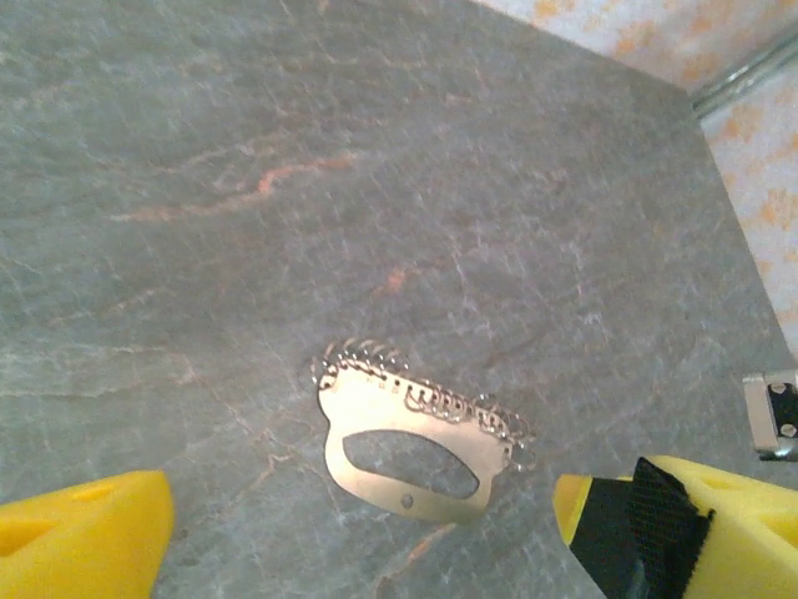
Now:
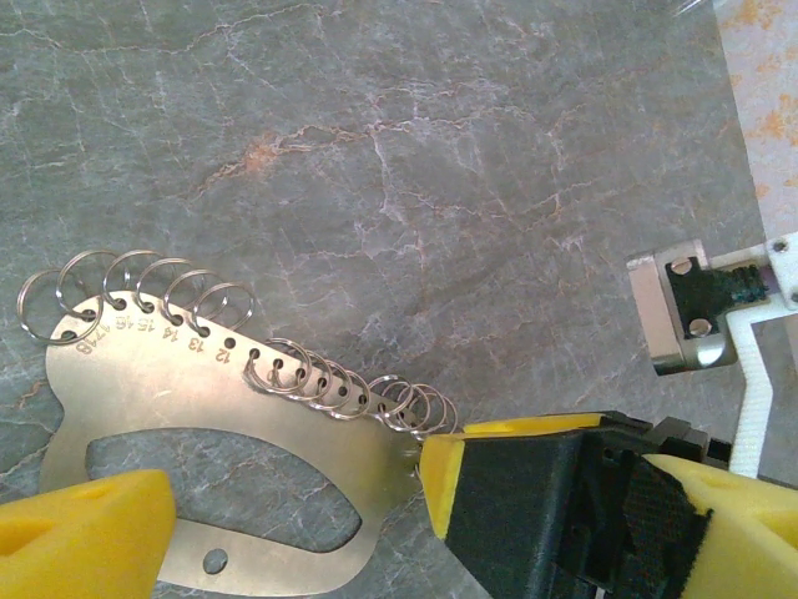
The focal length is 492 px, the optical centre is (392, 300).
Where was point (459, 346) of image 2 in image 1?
[517, 388]
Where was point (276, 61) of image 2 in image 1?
[399, 224]
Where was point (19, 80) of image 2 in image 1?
[287, 253]
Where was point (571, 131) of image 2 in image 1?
[587, 240]
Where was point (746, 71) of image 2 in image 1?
[737, 173]
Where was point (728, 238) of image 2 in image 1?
[731, 308]
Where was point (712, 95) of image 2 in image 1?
[706, 196]
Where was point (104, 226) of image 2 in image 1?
[326, 322]
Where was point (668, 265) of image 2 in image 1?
moved
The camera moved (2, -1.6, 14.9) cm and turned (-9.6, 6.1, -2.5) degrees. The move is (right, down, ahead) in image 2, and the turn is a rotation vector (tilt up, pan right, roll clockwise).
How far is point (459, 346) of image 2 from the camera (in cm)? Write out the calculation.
In image 1: (517, 388)
Lens distortion: small
Corrected for the turn = (517, 388) rotated by (9.6, -6.1, 2.5) degrees = (459, 308)
Disparity in y = 308 - 346 = -38 px
Pixels from centre = 308 - 300 = 8 px
Depth = (focal length · move down - pixels from centre · move ahead) / disparity = (492 · (-1.6) - 8 · 14.9) / (-38) = (-787.2 - 119.2) / (-38) = -906.4 / (-38) = 23.9 cm
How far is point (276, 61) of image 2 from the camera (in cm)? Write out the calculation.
In image 1: (399, 224)
Lens distortion: small
Corrected for the turn = (399, 224) rotated by (9.6, -6.1, 2.5) degrees = (351, 135)
Disparity in x = 351 - 276 = 75 px
Pixels from centre = 351 - 392 = -41 px
Depth = (focal length · move right - pixels from centre · move ahead) / disparity = (492 · 2 - (-41) · 14.9) / 75 = (984 - (-610.9)) / 75 = 1594.9 / 75 = 21.3 cm
